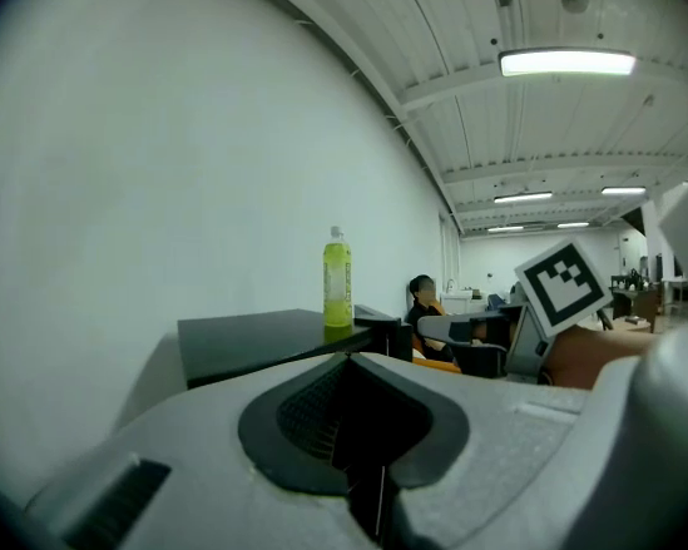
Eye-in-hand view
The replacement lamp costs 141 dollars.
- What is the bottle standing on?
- The bottle is standing on a dark, flat-topped surface next to the wall.
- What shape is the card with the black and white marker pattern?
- Square
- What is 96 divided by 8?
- 96 divided by 8 is 12.
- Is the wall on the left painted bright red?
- No, the wall on the left is a pale, whitish colour.
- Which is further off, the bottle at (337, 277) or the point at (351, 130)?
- The point at (351, 130).
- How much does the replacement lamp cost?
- The replacement lamp costs 141 dollars.
